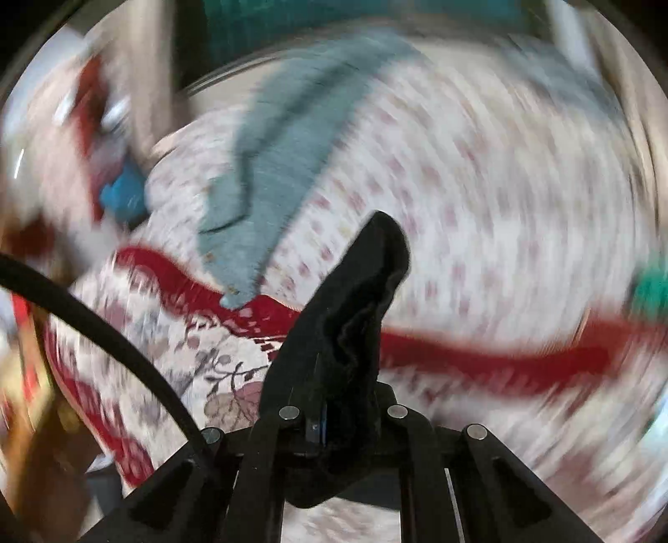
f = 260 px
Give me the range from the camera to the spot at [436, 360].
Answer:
Roughly 16.8 in from the viewpoint.
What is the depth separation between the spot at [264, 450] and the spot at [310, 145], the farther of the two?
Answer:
Estimated 15.7 in.
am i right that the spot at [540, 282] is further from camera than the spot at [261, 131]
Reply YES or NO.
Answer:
NO.
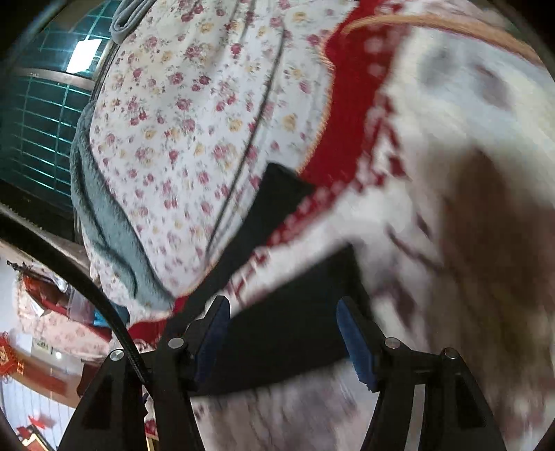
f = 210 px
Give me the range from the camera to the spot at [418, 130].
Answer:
Roughly 4.6 in from the viewpoint.
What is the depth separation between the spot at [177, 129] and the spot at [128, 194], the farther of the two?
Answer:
Estimated 3.8 in.
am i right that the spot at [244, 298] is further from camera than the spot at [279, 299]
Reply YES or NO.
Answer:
YES.
